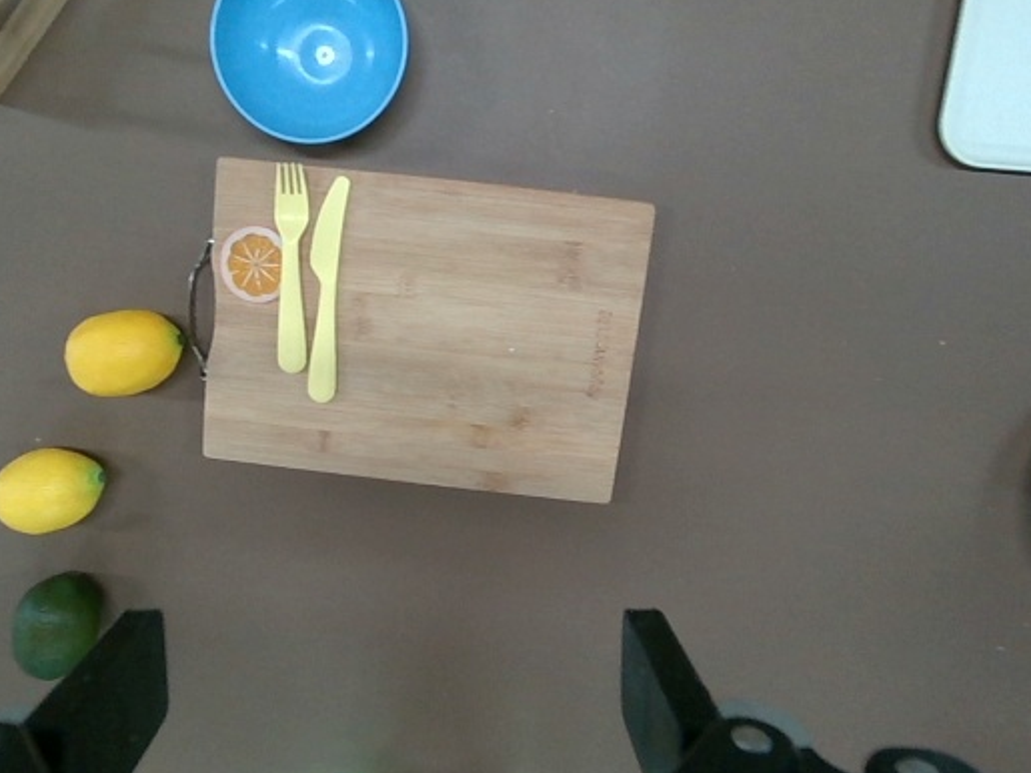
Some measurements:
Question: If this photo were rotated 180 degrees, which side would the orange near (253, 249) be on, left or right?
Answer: right

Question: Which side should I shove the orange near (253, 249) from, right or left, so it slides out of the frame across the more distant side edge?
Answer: left

